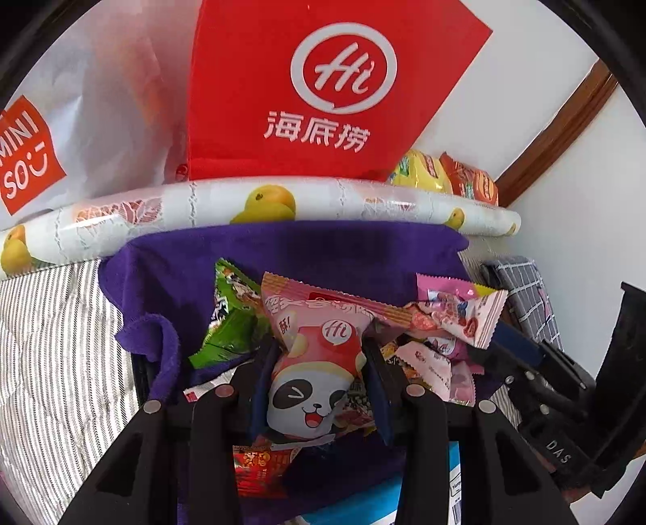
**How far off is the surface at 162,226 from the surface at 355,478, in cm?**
21.5cm

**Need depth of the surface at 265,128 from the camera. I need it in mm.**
173mm

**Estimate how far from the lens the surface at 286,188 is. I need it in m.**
0.182m

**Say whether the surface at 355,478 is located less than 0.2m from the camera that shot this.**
yes

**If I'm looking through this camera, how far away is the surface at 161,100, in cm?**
13.8cm

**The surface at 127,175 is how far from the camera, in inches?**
5.7in

